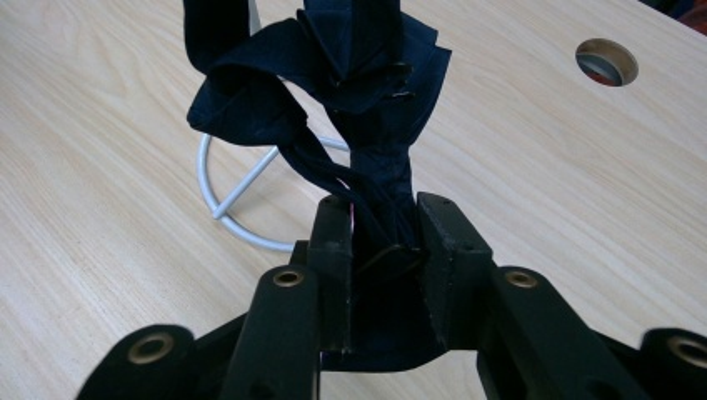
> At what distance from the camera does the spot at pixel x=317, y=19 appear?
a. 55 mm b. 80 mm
b
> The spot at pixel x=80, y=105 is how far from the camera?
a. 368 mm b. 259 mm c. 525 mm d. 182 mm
b
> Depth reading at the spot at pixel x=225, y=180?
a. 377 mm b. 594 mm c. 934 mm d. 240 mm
d
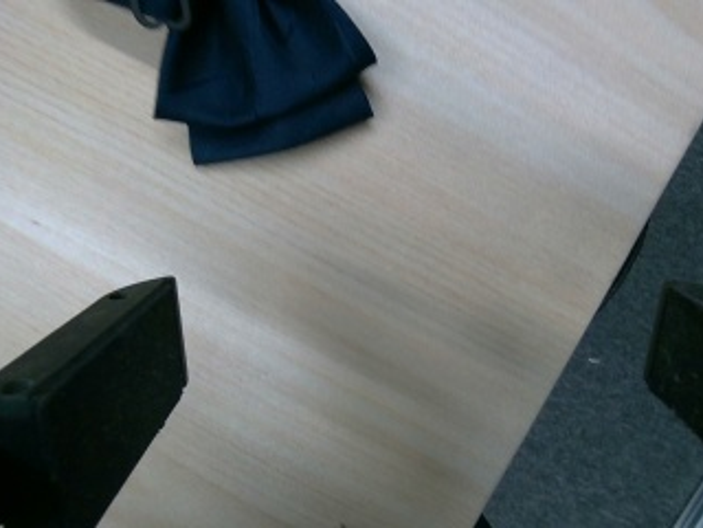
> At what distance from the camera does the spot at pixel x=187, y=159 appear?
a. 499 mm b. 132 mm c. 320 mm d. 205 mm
b
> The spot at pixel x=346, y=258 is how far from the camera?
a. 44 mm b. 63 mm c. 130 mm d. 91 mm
c
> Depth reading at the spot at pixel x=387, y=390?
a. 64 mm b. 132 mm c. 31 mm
b
